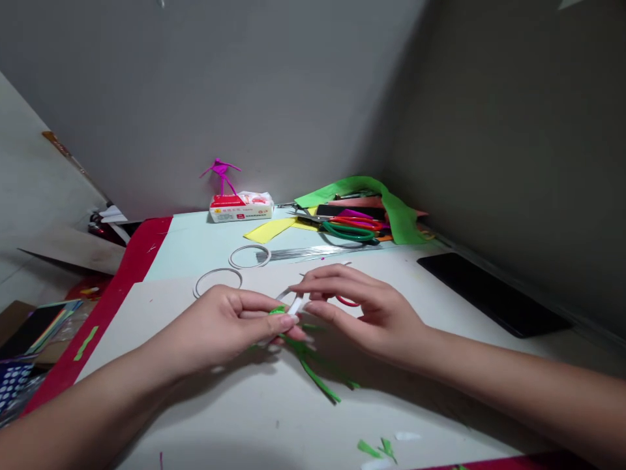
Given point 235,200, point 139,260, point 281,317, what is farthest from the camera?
point 235,200

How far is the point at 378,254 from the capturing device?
0.427 meters

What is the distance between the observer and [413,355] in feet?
0.589

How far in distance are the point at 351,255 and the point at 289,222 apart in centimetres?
18.9

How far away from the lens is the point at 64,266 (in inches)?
36.02

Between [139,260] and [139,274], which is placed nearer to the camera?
[139,274]

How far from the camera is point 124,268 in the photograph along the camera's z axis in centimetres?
35.2

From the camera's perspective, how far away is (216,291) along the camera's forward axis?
163 millimetres

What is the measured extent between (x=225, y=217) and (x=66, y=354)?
425mm

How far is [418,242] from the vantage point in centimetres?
46.9

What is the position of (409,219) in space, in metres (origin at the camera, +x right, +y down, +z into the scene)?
(0.199, -0.045, 0.503)

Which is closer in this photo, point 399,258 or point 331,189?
point 399,258

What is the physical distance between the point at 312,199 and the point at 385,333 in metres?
0.500

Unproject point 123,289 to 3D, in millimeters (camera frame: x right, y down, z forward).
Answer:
(-340, 133, 298)

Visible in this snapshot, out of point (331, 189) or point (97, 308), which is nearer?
point (97, 308)

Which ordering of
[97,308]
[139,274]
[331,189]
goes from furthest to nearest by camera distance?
[331,189], [139,274], [97,308]

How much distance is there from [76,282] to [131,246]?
1.293 metres

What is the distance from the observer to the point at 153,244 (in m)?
0.414

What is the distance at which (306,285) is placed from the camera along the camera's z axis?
0.646 ft

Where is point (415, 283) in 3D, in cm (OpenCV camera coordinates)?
(15.1, 10.0, 35.9)

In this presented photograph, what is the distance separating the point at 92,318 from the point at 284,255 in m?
0.353

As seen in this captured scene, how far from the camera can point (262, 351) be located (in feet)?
0.784

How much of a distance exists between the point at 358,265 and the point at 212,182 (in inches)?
17.76
